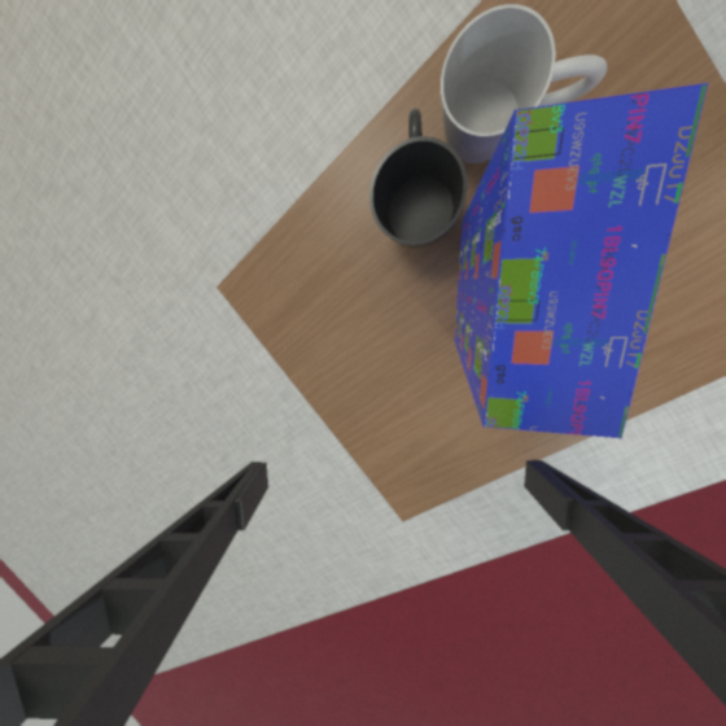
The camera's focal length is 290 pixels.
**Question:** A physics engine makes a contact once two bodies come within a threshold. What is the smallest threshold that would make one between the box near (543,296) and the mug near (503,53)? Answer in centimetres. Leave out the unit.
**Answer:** 4.4

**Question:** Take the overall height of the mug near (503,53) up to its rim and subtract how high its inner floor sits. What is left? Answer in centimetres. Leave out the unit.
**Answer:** 6.5

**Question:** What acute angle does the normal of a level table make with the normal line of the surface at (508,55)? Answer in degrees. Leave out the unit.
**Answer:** 85

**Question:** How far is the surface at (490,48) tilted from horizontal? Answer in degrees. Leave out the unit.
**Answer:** 86

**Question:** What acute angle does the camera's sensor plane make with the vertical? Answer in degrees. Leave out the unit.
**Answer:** 70

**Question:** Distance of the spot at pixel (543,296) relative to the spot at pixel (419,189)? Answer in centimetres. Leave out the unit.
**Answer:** 22.6

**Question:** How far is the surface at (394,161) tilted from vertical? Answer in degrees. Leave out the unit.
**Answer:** 2

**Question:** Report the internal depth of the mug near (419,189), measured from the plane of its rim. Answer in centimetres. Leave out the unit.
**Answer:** 6.7

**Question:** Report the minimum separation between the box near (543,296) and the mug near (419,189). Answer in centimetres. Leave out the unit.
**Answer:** 0.4

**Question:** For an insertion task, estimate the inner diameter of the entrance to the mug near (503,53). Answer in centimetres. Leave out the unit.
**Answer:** 7.0

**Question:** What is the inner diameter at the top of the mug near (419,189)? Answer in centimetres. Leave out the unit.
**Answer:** 7.0

